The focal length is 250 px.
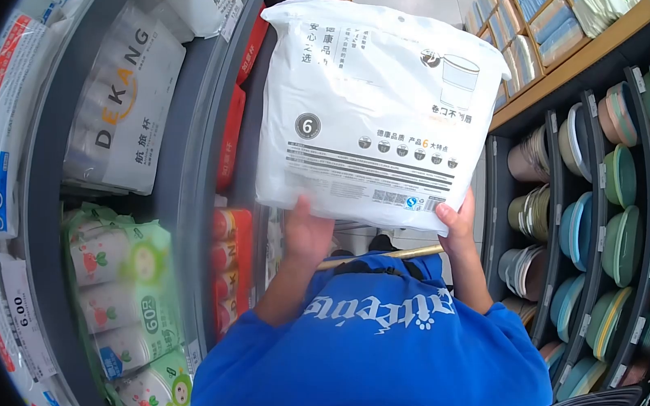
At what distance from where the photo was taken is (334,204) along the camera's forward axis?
31.5 cm

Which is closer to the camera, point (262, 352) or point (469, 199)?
point (262, 352)

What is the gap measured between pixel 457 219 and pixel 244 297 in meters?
0.53

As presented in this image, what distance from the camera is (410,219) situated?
31.8 cm

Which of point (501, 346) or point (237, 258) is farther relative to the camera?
point (237, 258)

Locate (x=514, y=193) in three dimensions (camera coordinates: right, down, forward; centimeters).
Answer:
(135.5, -5.8, 142.6)

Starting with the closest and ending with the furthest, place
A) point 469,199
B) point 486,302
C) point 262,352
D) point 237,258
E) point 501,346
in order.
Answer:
point 501,346 → point 262,352 → point 469,199 → point 486,302 → point 237,258

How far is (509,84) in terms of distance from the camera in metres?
1.07

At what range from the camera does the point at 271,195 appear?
0.32 metres

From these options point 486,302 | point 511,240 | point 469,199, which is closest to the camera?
point 469,199

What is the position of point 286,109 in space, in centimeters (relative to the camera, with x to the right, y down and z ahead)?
(-4.6, -10.6, 27.1)

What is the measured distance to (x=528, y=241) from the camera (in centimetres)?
164.6

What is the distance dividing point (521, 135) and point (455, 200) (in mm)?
1503

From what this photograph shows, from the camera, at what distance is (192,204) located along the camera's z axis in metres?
0.36

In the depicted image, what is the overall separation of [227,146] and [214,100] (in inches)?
10.33

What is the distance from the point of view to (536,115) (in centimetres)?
97.0

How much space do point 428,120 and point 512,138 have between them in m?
1.60

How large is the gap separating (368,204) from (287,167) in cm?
10.9

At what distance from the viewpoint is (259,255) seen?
2.174 feet

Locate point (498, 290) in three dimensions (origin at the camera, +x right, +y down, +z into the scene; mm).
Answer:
(1214, 637, 1381)

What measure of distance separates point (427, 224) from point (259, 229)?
0.46 metres

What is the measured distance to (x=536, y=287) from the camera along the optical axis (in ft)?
3.22

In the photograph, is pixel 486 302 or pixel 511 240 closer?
pixel 486 302
